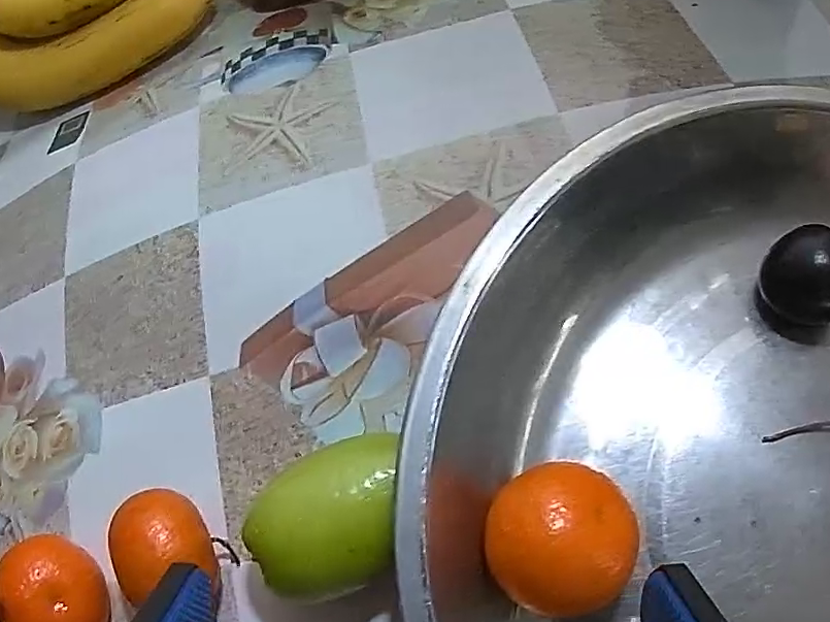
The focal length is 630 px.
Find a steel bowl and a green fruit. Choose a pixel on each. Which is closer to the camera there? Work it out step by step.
Steel bowl: at (601, 333), depth ≈ 17.0 cm
Green fruit: at (321, 524), depth ≈ 14.4 cm
Compare the depths: 14.4 < 17.0
Closer to the camera: green fruit
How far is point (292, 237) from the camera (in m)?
0.204
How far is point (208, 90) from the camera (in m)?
0.236
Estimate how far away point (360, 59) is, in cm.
22.2
